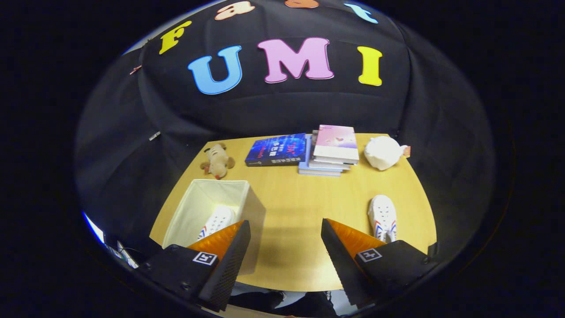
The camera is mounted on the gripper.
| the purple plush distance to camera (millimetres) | no purple plush visible |
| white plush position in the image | [383, 153] |
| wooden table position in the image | [300, 207] |
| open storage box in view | yes |
